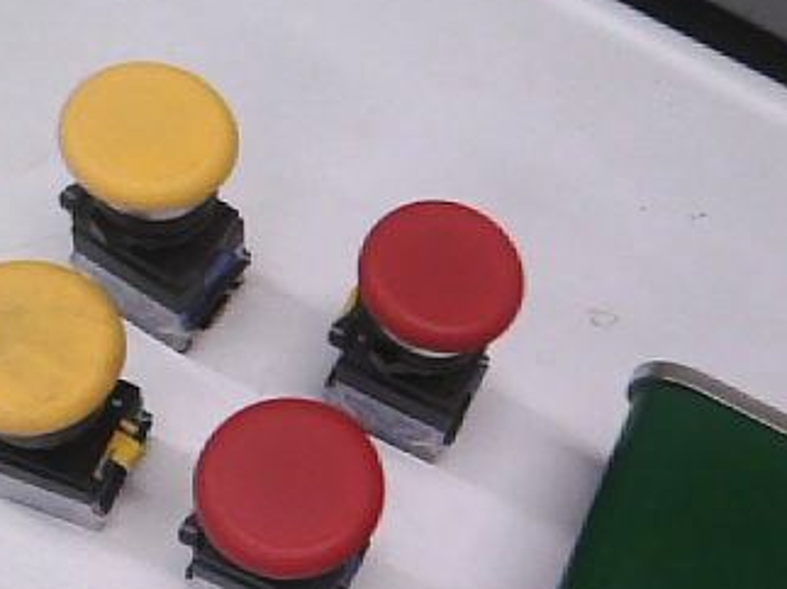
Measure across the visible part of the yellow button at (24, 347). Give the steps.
Actual size ≈ 3.7 cm
Endpoints: (24, 261), (24, 436)
Apparent size = 436 − 261 = 175 px
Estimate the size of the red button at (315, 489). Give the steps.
Actual size ≈ 3.7 cm
Endpoints: (196, 489), (383, 489)
Apparent size = 383 − 196 = 187 px
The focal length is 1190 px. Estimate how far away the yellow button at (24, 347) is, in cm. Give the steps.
Depth = focal length × actual size / apparent size = 1190 × 3.7 / 175 = 25.2 cm
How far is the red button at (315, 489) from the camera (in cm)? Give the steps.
Depth = focal length × actual size / apparent size = 1190 × 3.7 / 187 = 23.5 cm
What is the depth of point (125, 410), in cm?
27.7
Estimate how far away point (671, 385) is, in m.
0.276
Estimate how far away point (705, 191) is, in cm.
38.2
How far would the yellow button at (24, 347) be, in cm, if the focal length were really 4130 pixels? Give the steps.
Depth = focal length × actual size / apparent size = 4130 × 3.7 / 175 = 87.3 cm
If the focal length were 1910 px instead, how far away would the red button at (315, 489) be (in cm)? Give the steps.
Depth = focal length × actual size / apparent size = 1910 × 3.7 / 187 = 37.8 cm
